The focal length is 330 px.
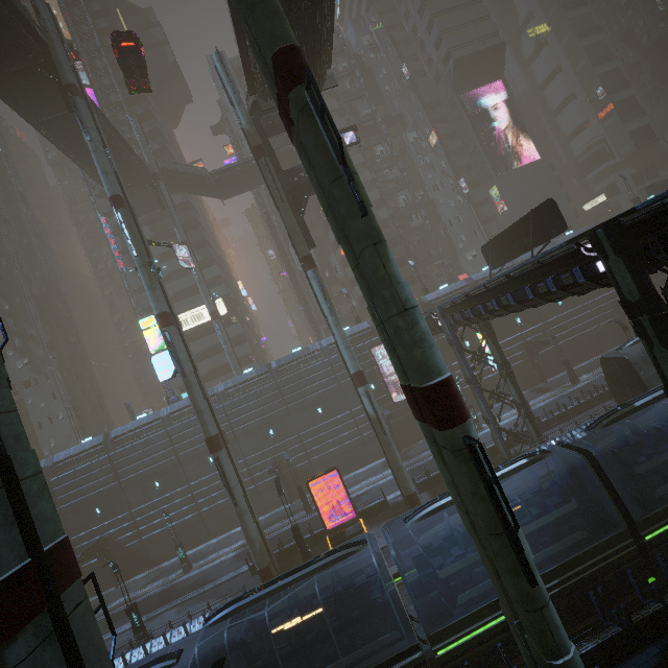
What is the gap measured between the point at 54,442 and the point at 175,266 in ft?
96.9

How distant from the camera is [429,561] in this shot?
11727 millimetres

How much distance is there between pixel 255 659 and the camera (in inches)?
436

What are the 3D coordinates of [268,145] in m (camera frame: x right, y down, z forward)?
(-5.05, -14.58, 25.84)

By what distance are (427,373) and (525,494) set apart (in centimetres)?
1851

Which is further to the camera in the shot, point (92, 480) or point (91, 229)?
point (91, 229)

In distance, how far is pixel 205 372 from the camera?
46125mm

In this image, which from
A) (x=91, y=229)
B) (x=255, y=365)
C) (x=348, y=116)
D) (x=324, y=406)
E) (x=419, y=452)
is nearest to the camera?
(x=419, y=452)

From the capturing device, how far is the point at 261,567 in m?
21.4

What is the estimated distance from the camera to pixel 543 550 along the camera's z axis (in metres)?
11.8

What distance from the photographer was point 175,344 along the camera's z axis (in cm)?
2252

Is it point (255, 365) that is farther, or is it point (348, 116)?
point (348, 116)

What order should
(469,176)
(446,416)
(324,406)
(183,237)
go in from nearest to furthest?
1. (446,416)
2. (324,406)
3. (183,237)
4. (469,176)

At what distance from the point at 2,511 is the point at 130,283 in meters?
45.9

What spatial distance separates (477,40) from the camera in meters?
50.5

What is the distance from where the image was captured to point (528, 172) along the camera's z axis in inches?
2044

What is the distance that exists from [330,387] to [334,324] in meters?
13.6

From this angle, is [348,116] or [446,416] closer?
[446,416]

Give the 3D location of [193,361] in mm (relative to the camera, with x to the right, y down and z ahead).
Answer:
(-9904, 1951, 23562)

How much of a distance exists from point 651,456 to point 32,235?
3109 inches

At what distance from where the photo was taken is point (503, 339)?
124 ft

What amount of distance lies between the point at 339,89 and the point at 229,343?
44.6m

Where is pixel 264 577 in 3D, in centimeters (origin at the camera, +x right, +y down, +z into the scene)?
(-444, 1557, 2134)
